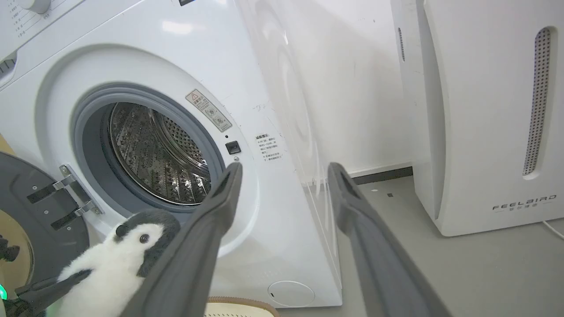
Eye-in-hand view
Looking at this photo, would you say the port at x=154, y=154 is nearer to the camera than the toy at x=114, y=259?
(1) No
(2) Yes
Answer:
(1) No
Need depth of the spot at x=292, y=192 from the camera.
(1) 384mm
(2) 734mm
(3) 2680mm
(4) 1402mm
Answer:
(1) 384mm
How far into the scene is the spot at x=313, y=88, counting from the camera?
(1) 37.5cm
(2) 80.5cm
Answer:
(2) 80.5cm
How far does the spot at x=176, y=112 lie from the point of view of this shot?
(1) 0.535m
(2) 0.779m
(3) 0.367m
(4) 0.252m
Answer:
(3) 0.367m
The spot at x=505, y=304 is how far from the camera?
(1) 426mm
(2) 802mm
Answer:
(1) 426mm
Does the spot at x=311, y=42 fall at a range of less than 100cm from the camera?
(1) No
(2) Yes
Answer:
(2) Yes
